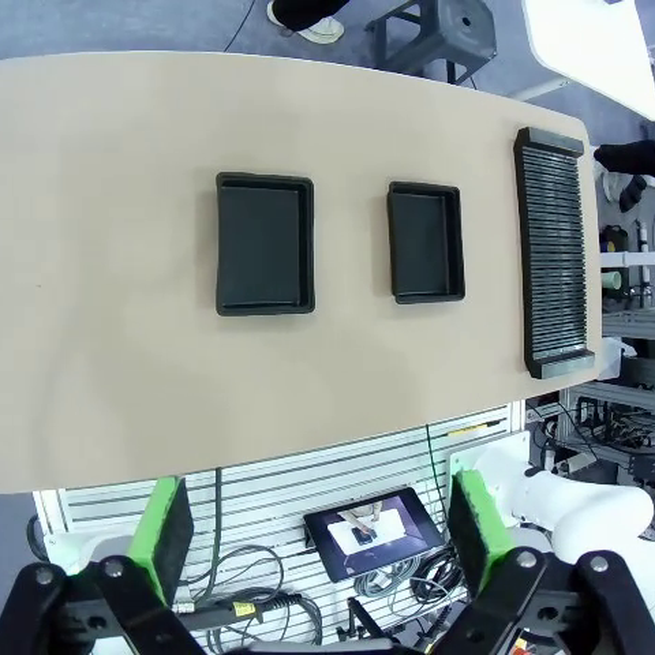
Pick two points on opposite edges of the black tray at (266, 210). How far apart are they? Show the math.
Actual size ≈ 13.0 cm
Opposite edges: (219, 243), (311, 243)
Size in pixels = 311 - 219 = 92 px
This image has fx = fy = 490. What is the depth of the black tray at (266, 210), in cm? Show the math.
Distance from the camera = focal length · actual size / size in pixels = 490 · 13.0 / 92 = 69.2 cm
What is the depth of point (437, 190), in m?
0.76
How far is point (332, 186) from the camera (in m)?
0.71
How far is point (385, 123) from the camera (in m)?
0.74
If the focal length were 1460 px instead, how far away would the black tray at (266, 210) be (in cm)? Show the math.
Distance from the camera = focal length · actual size / size in pixels = 1460 · 13.0 / 92 = 206.3 cm
